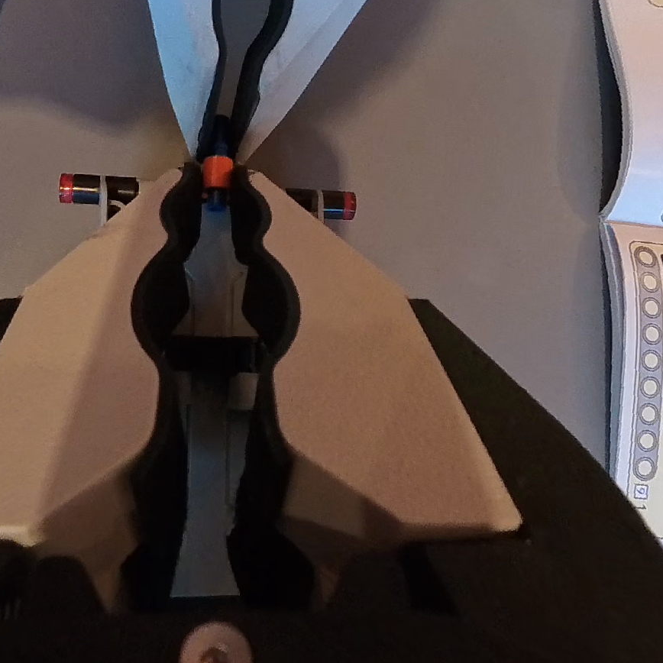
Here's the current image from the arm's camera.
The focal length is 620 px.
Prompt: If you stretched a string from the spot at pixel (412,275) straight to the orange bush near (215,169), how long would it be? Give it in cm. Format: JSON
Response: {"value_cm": 8.5}

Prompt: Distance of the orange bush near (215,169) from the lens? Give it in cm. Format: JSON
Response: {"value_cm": 13.7}

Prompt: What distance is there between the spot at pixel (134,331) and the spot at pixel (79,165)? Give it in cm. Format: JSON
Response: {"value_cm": 11.0}

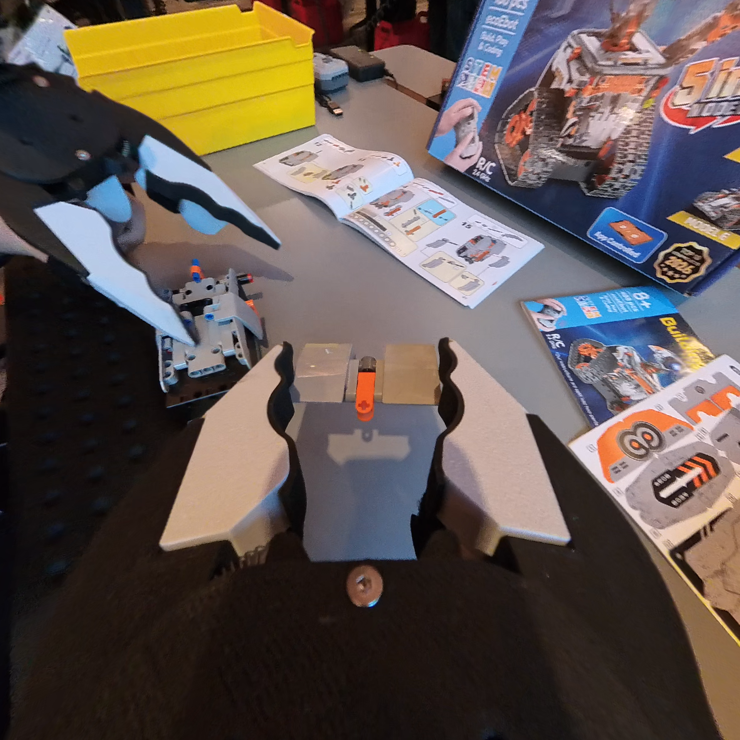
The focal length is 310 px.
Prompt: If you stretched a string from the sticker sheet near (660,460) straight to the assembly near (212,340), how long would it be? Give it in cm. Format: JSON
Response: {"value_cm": 31.1}

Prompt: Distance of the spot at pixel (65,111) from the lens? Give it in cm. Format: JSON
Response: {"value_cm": 17.8}

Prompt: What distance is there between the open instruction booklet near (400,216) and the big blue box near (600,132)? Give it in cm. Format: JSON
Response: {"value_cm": 18.3}

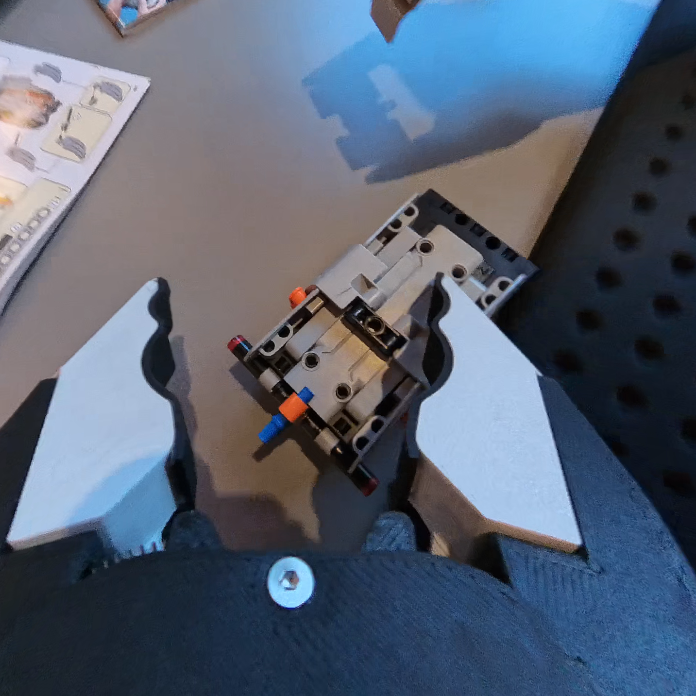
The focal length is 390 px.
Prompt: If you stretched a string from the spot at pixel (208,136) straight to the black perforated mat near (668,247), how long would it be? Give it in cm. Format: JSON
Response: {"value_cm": 23.5}

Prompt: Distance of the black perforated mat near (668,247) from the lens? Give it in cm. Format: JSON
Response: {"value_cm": 18.3}

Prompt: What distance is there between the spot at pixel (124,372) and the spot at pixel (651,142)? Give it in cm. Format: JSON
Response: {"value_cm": 24.5}

